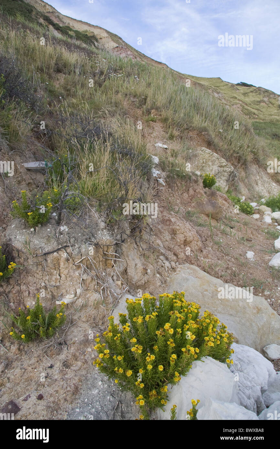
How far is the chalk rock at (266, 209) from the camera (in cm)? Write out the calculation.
Edge pixels: (259, 207), (271, 212)
Real size ≈ 37.0 cm
Size in the image = √((271 - 259)² + (212 - 207)²) = 13 px
Focal length ≈ 260 px
Depth = focal length × real size / size in the image = 260 × 37.0 / 13 = 740.0 cm
